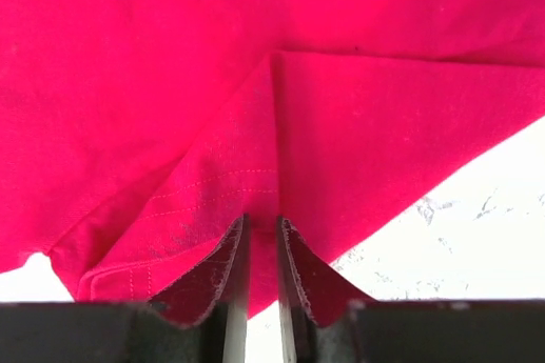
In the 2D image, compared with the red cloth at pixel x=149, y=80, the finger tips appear lower.
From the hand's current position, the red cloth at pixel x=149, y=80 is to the left.
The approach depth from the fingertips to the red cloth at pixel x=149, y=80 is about 3.9 cm.
